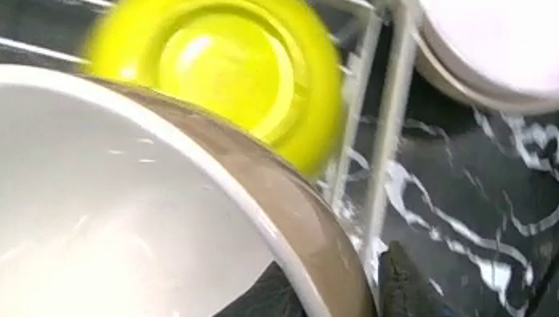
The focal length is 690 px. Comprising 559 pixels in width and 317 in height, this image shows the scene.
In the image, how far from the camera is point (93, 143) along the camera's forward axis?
5.76 inches

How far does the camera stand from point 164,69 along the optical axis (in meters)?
0.249

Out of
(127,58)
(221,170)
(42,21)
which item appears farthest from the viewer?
(42,21)

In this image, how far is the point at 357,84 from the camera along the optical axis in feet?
1.140

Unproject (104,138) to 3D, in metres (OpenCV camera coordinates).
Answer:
(-0.035, -0.004, 0.145)

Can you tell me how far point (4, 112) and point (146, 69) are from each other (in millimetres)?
115

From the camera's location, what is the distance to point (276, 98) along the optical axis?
0.831ft

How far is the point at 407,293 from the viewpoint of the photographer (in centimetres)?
10.4

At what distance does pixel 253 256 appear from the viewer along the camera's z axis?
0.493 feet

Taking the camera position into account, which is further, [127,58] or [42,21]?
[42,21]

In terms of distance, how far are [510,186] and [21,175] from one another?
28.2cm

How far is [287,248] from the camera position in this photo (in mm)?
102

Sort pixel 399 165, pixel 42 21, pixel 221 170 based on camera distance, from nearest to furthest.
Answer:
pixel 221 170 → pixel 42 21 → pixel 399 165

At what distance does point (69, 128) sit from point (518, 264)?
28.7 cm

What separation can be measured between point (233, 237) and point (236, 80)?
111mm

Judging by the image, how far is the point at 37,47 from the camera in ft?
1.087

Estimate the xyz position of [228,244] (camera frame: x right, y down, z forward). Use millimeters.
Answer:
(-11, 19, 152)

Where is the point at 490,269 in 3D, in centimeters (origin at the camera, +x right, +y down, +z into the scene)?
(11.4, 6.0, 36.1)

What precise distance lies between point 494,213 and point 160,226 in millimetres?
252

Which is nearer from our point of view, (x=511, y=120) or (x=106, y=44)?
(x=106, y=44)

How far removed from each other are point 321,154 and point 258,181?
6.08 inches

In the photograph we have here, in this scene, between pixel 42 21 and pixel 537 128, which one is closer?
pixel 42 21

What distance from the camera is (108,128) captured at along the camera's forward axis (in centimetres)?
14.3
